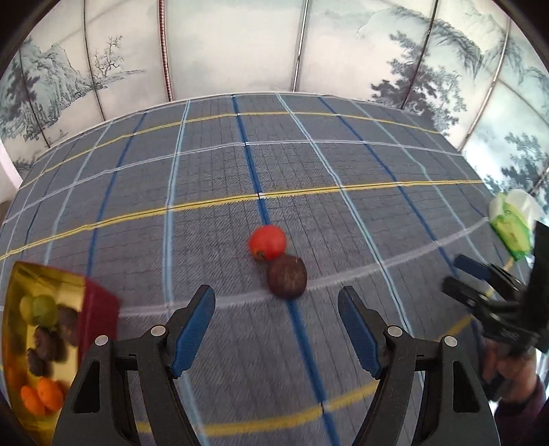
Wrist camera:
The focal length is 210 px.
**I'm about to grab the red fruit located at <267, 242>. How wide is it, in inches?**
The red fruit located at <267, 242>: about 1.3 in.

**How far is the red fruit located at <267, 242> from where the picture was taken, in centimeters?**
Estimated at 17.4 cm.

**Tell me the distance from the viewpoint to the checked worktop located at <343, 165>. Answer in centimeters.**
28.4 cm or so.

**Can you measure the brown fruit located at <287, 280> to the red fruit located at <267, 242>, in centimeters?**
The distance is about 3.6 cm.

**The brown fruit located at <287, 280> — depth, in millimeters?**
It's roughly 160 mm from the lens.

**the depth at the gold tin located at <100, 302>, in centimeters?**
Roughly 12.0 cm from the viewpoint.

